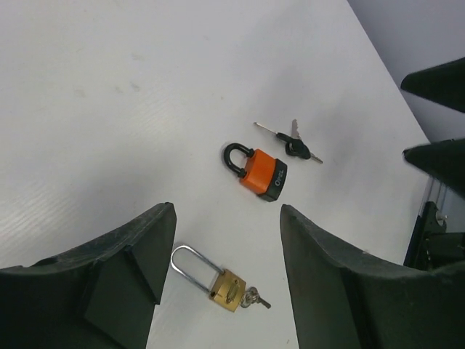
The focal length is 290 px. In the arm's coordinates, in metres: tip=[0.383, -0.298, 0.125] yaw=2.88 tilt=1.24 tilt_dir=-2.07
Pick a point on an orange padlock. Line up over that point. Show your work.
Orange padlock: at (264, 174)
Spot straight below the gripper: (155, 226)
Offset right in the image ≈ 0.103 m
Offset up in the image ≈ 0.059 m
Image right, in the arm's axes = (cos(yaw), sin(yaw)) = (cos(2.88), sin(2.88)) = (-0.966, 0.259)
Image up, in the arm's axes = (-sin(yaw), cos(yaw)) = (-0.259, -0.966)
Move = offset right · image right + offset up · image up = 0.103 · (-0.966, 0.259) + 0.059 · (-0.259, -0.966) = (-0.115, -0.030) m
New position = tip + move = (0.383, -0.298) + (-0.115, -0.030) = (0.268, -0.328) m
Distance to move = √((-0.115)² + (-0.030)²) = 0.119 m
Lined up before moving (within 0.02 m)? 0.119 ≥ 0.02, so no
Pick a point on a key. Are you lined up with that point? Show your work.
Key: at (296, 148)
Spot straight below the gripper: (155, 226)
Offset right in the image ≈ 0.162 m
Offset up in the image ≈ 0.103 m
Image right, in the arm's axes = (cos(yaw), sin(yaw)) = (cos(2.88), sin(2.88)) = (-0.966, 0.259)
Image up, in the arm's axes = (-sin(yaw), cos(yaw)) = (-0.259, -0.966)
Move = offset right · image right + offset up · image up = 0.162 · (-0.966, 0.259) + 0.103 · (-0.259, -0.966) = (-0.183, -0.058) m
New position = tip + move = (0.383, -0.298) + (-0.183, -0.058) = (0.200, -0.356) m
Distance to move = √((-0.183)² + (-0.058)²) = 0.192 m
Lined up (within 0.02 m)? 0.192 ≥ 0.02, so no
